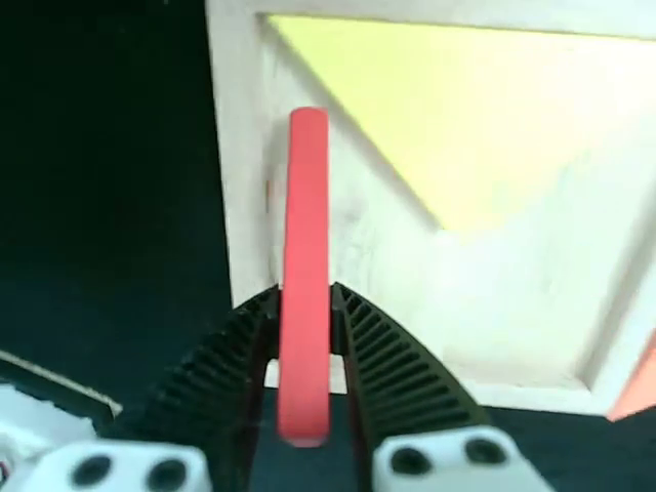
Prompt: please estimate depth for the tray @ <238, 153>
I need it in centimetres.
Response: About 12 cm.

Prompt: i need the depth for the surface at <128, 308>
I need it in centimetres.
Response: About 15 cm.

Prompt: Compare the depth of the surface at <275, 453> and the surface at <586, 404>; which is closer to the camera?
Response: The surface at <586, 404>.

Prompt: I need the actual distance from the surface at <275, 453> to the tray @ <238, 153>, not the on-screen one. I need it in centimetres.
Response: About 12 cm.

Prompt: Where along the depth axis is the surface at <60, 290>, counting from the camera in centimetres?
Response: About 15 cm.

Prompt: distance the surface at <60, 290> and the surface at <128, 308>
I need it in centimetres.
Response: About 2 cm.

